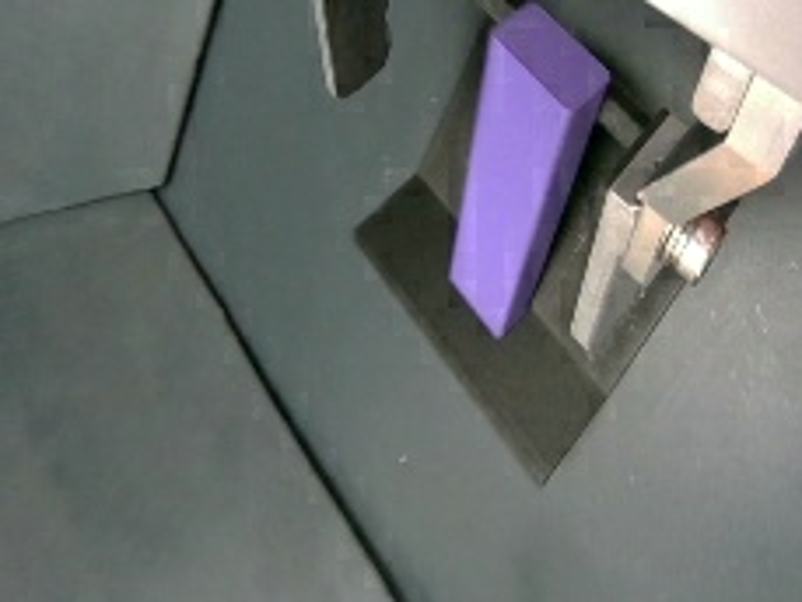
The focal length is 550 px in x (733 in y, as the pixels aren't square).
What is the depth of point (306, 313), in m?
0.330
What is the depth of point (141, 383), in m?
0.345
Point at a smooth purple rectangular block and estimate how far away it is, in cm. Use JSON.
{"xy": [544, 96], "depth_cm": 15.6}
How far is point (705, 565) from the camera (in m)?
0.220
